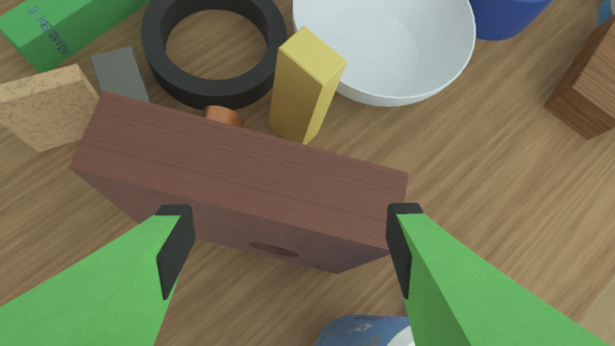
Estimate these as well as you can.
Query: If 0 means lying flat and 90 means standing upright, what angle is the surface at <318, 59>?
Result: 0°
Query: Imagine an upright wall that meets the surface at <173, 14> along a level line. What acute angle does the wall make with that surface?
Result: 0°
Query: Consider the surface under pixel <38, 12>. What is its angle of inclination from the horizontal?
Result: 0°
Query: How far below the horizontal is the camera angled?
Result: 70°
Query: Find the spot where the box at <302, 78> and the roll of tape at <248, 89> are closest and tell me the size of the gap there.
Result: 0.018 m
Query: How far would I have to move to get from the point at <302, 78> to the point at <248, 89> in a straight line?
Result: 0.075 m
